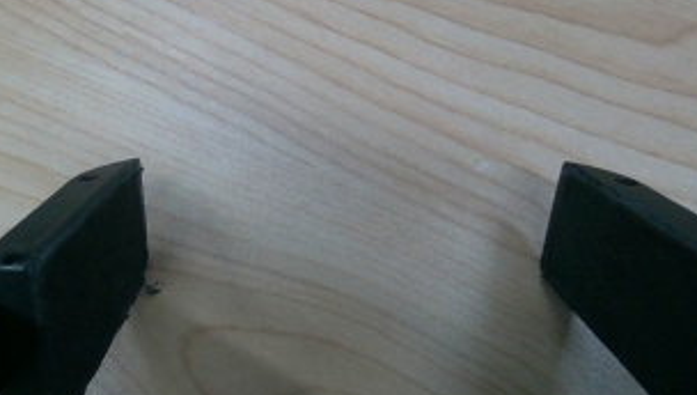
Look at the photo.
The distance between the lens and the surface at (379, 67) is 12.5 centimetres.
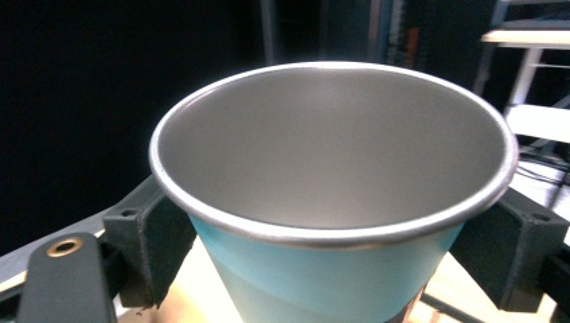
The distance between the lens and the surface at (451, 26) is 220.6 centimetres.
